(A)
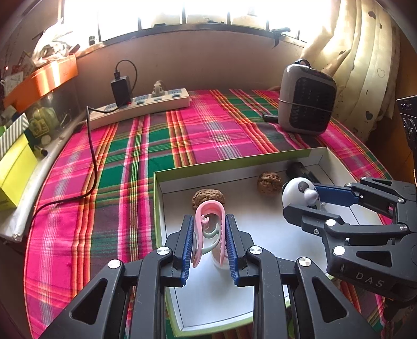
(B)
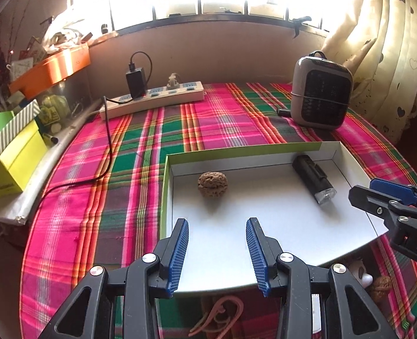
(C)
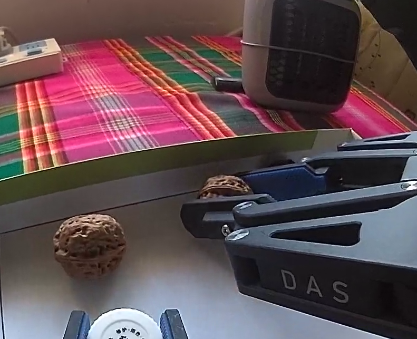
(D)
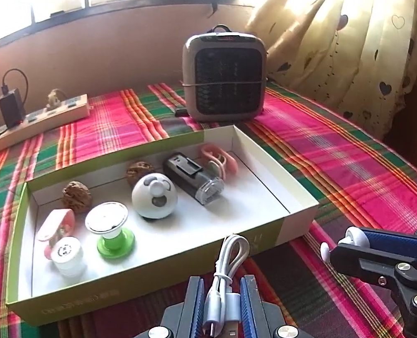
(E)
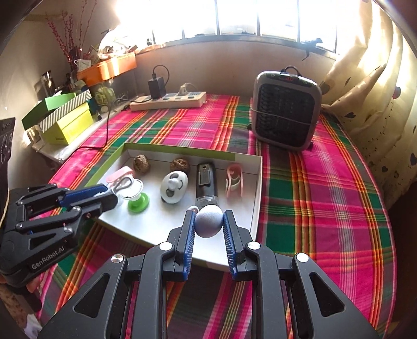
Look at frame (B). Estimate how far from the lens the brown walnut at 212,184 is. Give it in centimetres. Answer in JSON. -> {"result_cm": 18}
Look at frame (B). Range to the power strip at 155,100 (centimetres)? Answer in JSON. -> {"result_cm": 37}
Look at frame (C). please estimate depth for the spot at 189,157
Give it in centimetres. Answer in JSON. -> {"result_cm": 17}
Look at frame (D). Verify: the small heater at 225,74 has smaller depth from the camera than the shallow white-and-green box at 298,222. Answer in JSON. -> {"result": false}
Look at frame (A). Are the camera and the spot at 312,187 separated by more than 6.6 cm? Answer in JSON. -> {"result": true}
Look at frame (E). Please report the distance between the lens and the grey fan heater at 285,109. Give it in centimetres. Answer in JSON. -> {"result_cm": 22}
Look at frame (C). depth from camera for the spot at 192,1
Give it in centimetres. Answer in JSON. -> {"result_cm": 52}
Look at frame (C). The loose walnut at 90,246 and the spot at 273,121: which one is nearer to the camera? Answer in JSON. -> {"result": "loose walnut at 90,246"}
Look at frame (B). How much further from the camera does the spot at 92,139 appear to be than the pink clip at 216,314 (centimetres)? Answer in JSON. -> {"result_cm": 21}
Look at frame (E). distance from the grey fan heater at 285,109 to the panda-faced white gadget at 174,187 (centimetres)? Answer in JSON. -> {"result_cm": 21}
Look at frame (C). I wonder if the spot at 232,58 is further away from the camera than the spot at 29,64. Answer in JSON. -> {"result": true}
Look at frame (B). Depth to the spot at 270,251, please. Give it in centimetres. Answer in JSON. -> {"result_cm": 8}
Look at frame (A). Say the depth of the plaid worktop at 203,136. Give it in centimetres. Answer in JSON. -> {"result_cm": 26}
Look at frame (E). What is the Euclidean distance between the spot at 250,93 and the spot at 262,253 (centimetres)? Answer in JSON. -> {"result_cm": 56}
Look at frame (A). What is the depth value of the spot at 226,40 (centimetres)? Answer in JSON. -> {"result_cm": 39}
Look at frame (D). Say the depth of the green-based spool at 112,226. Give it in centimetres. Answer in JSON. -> {"result_cm": 17}
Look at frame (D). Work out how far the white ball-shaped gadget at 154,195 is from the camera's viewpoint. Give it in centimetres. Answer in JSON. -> {"result_cm": 22}
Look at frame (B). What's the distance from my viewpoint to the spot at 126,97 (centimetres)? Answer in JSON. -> {"result_cm": 40}
